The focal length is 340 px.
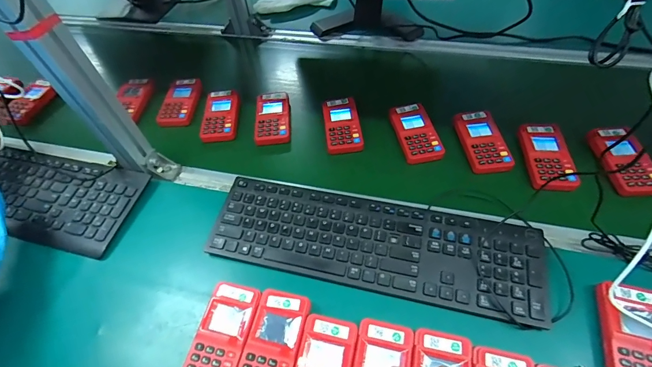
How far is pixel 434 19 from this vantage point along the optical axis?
0.746m

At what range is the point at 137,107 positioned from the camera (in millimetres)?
667

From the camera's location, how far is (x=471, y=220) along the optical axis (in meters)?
0.451

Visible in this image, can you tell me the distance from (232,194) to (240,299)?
0.162 meters

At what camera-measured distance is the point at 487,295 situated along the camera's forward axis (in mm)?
397

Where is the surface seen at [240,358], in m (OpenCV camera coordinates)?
(-0.095, 0.196, 0.378)

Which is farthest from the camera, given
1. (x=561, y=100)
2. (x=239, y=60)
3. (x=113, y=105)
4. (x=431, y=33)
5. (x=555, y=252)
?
(x=239, y=60)

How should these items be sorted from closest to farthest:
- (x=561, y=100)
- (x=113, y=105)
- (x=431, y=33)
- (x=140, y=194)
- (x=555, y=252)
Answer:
1. (x=555, y=252)
2. (x=113, y=105)
3. (x=140, y=194)
4. (x=561, y=100)
5. (x=431, y=33)

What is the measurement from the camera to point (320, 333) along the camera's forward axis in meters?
0.382

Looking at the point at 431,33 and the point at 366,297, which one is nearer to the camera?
the point at 366,297

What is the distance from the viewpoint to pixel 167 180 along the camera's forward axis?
1.826ft

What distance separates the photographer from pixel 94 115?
45.7 centimetres

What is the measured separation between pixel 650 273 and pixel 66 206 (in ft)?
2.606

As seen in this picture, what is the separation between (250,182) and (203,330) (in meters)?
0.213

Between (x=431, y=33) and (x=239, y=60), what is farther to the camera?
(x=239, y=60)

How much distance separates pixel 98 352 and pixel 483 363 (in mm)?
446

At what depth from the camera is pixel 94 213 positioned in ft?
1.679

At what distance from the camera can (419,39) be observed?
0.760 meters

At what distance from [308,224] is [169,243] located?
211 millimetres

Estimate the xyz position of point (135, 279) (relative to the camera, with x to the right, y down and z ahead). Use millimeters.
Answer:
(-266, 134, 471)

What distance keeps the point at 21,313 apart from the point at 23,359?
65 millimetres

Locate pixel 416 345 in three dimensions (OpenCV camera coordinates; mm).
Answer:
(99, 177, 368)

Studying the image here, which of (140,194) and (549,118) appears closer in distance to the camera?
(140,194)
